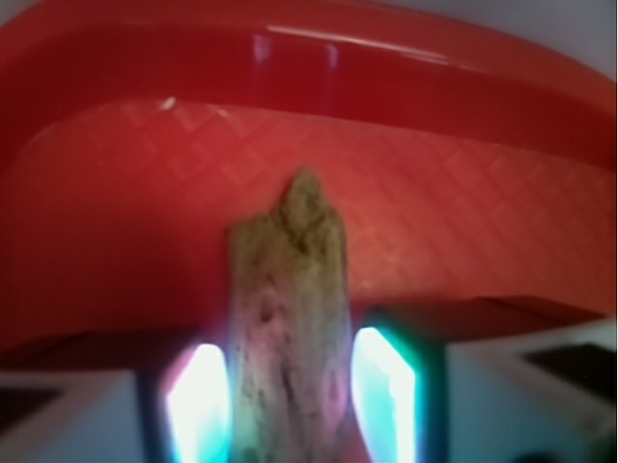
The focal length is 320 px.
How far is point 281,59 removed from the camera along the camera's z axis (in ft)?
0.20

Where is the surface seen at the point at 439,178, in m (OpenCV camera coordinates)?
(0.034, -0.013, 0.073)

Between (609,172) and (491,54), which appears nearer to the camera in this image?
(491,54)

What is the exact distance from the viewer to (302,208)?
67mm

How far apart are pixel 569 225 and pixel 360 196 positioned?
5.8 cm

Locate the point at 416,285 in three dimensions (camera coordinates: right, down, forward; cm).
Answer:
(2.8, 1.1, 7.1)

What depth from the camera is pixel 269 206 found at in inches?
2.66

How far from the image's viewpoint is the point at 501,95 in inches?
2.58

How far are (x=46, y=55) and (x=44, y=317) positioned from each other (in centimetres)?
5.1

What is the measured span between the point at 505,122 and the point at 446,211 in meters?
0.03

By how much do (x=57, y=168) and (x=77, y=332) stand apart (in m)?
0.03

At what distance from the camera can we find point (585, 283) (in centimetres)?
7.8

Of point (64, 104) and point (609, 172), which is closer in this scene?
point (64, 104)

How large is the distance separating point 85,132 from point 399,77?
0.215ft

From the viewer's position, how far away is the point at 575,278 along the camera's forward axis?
77 mm

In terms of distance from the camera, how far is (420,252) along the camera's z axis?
0.234ft

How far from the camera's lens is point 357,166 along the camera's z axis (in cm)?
7.1

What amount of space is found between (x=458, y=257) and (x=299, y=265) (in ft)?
0.12

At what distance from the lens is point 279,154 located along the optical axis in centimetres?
6.9

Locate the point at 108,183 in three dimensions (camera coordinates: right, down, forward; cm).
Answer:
(-3.8, -1.1, 6.3)
